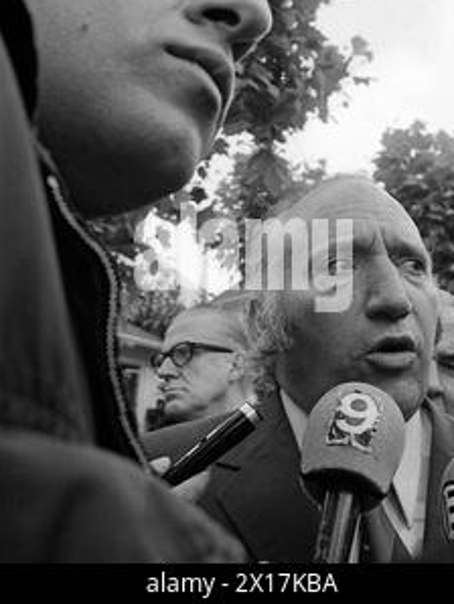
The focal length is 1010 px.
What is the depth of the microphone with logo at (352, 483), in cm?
68.0
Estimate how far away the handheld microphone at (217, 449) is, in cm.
75.7
